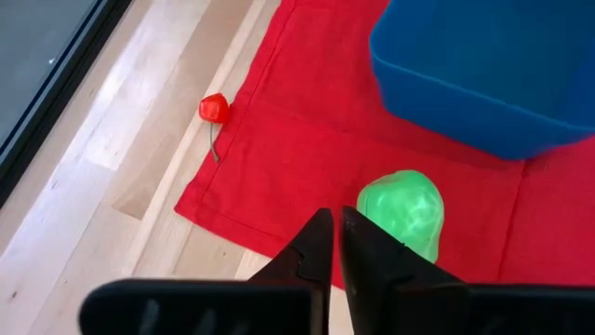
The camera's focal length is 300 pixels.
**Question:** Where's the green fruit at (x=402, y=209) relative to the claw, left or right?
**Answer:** right

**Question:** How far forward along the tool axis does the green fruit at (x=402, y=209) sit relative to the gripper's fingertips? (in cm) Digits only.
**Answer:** 5.0

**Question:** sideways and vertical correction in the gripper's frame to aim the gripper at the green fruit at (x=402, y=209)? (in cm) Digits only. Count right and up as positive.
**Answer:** [4.5, -2.0]

